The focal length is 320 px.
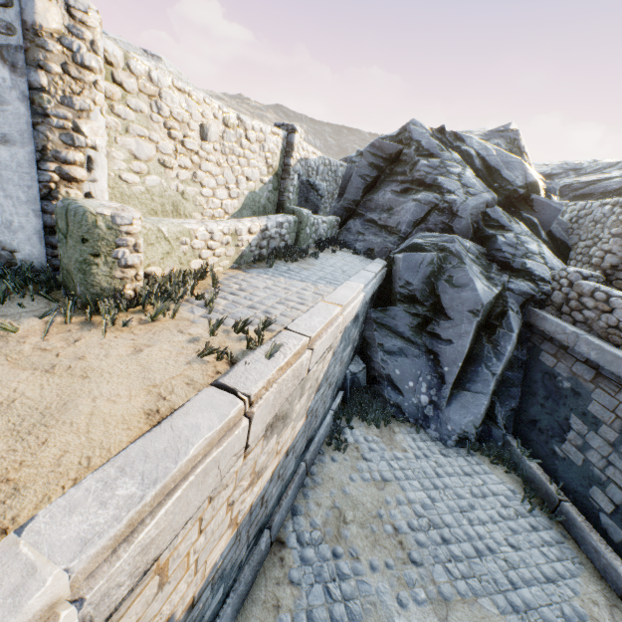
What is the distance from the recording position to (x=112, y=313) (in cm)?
345

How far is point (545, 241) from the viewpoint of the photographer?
9.69 meters

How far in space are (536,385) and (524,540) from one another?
136 inches

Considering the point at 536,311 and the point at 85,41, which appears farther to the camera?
the point at 536,311

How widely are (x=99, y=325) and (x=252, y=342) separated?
167cm

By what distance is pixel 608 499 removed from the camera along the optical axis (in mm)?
5763

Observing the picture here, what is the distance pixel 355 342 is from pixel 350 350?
52 centimetres

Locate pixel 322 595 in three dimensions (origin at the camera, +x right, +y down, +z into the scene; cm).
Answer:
(16, 391, 440)

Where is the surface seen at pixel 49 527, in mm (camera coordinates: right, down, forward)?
(-1226, 1015, 1492)

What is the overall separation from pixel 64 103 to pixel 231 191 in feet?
11.9

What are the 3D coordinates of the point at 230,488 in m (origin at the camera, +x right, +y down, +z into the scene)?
(-0.72, 1.59, 2.86)

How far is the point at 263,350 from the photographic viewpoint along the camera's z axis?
337cm

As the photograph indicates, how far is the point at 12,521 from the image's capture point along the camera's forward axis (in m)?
1.60

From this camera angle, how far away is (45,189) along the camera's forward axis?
370 cm

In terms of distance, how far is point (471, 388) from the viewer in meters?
7.90

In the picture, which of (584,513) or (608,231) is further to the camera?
(608,231)

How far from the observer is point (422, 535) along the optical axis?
216 inches

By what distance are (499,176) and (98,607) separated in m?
12.6

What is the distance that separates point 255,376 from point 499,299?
7.83m

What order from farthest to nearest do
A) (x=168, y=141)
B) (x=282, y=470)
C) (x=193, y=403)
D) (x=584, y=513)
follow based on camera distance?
1. (x=584, y=513)
2. (x=168, y=141)
3. (x=282, y=470)
4. (x=193, y=403)

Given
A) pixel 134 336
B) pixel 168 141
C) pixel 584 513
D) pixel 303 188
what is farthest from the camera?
pixel 303 188

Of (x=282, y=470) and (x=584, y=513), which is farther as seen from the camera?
(x=584, y=513)

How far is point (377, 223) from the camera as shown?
430 inches
